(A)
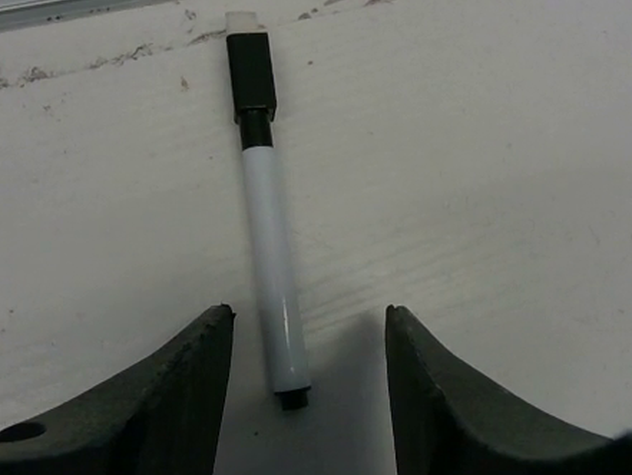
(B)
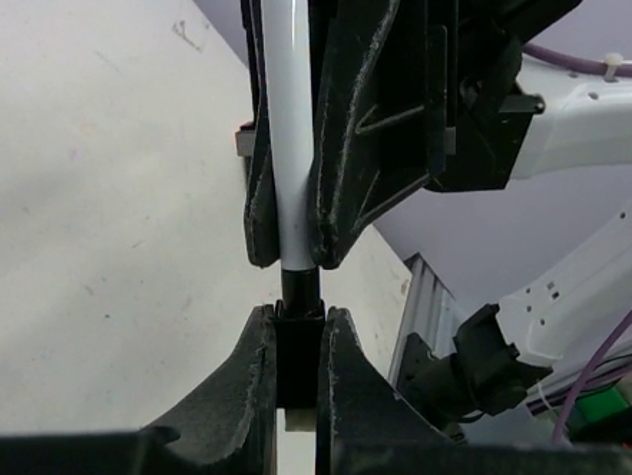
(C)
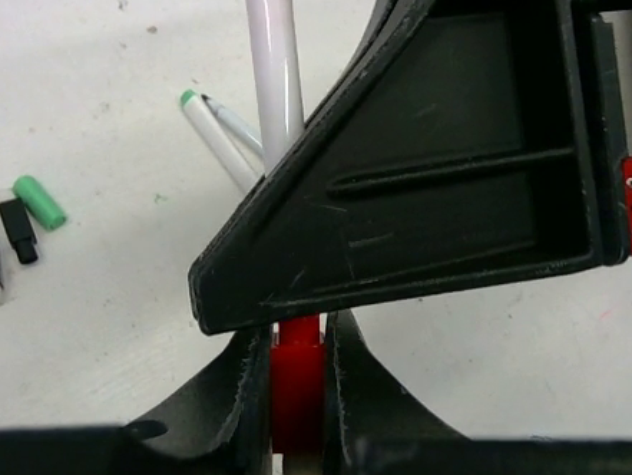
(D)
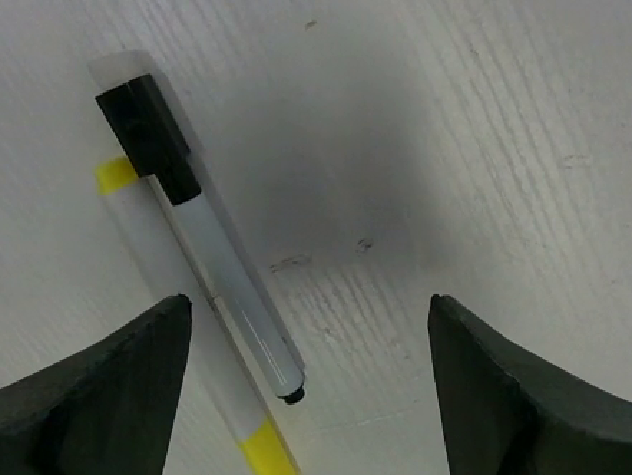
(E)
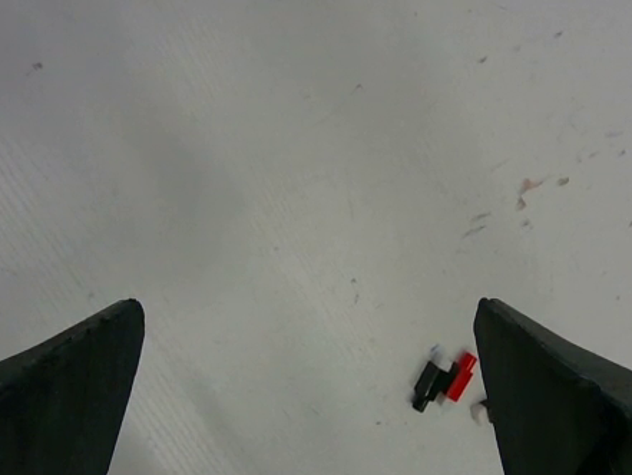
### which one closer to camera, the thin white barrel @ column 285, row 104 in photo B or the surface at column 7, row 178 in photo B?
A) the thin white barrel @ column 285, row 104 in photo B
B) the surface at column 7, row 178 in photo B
A

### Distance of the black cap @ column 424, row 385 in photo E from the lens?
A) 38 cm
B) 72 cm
A

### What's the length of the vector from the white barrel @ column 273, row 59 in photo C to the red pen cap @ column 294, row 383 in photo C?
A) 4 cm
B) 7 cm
B

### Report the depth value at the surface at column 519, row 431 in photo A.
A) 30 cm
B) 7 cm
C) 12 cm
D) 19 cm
B

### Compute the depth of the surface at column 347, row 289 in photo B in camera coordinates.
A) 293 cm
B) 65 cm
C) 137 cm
B

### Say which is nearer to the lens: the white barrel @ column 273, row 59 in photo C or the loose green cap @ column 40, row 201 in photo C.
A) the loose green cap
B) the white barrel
B

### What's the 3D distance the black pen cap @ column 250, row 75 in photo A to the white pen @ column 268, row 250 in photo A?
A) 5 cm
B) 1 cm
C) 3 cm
A

